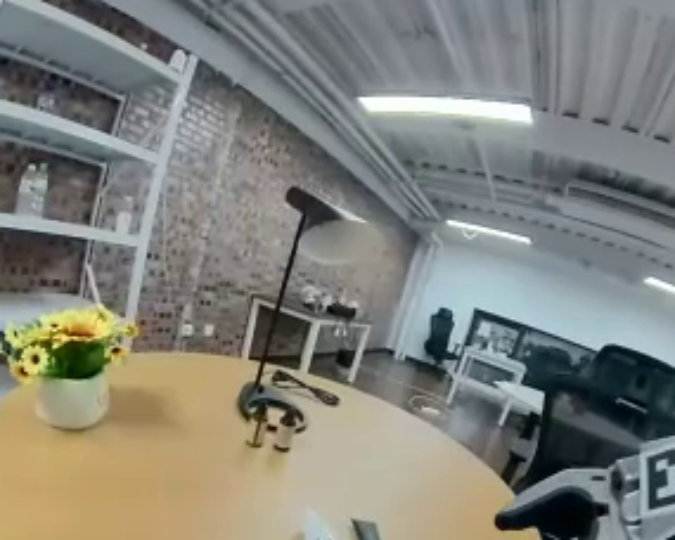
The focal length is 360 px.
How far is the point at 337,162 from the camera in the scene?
163.77 inches

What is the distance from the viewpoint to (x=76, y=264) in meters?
1.963

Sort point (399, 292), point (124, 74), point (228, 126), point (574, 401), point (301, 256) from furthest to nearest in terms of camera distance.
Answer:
1. point (399, 292)
2. point (301, 256)
3. point (228, 126)
4. point (124, 74)
5. point (574, 401)

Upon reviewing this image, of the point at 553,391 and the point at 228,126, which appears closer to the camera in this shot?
the point at 553,391

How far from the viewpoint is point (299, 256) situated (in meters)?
3.960

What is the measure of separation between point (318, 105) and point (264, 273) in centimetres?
165.0

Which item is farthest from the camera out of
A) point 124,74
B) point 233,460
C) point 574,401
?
point 124,74

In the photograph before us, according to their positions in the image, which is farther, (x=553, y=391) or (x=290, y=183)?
(x=290, y=183)

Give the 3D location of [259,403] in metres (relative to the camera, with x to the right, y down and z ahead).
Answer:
(-0.172, 0.287, 0.729)

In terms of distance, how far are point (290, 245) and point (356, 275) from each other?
1590 millimetres

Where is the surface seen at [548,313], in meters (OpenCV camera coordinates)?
(3.261, 0.527, 5.180)

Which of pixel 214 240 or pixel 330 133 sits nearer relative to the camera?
pixel 214 240

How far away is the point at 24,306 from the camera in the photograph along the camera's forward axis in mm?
1432

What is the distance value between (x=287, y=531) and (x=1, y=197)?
2.226m

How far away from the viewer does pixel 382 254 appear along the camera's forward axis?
18.713 ft

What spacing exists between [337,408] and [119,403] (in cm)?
52.7

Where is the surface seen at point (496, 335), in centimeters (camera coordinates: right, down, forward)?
(250.7, 92.7, 538.2)

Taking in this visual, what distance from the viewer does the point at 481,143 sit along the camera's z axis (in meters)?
3.351

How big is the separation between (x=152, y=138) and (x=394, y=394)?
345.9 cm

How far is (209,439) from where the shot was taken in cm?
52.3

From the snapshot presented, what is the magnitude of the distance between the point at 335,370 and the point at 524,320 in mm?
3176

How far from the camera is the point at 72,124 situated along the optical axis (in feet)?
4.310

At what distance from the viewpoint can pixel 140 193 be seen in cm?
230.4
